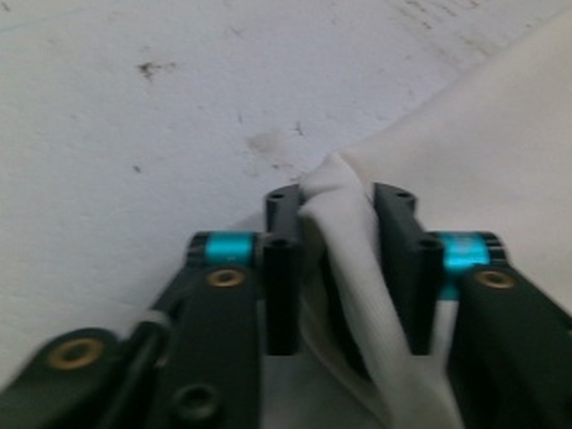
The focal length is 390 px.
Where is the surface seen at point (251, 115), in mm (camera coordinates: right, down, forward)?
(-12, -35, 138)

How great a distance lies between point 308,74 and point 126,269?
0.100 metres

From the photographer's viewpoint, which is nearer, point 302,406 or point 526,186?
point 302,406

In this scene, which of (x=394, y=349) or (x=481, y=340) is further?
(x=394, y=349)

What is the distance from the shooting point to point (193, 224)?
113 millimetres

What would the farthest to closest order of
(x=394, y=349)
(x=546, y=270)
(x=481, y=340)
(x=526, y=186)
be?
(x=526, y=186), (x=546, y=270), (x=394, y=349), (x=481, y=340)

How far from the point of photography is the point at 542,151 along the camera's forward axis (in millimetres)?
148

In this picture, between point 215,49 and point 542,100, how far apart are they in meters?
0.141

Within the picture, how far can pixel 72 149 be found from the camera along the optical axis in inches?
4.72

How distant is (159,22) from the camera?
0.155 meters

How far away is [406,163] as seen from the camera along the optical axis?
0.408 feet

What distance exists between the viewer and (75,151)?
0.393ft

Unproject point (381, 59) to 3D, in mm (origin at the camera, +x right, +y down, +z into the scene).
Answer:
(41, -67, 166)

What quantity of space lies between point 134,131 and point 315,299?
0.081 m

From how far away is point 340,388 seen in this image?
87mm

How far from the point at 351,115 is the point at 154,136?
0.071 meters

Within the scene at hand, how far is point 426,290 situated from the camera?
7.7 centimetres

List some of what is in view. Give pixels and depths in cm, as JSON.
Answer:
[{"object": "towel", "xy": [549, 161], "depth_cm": 14.6}]
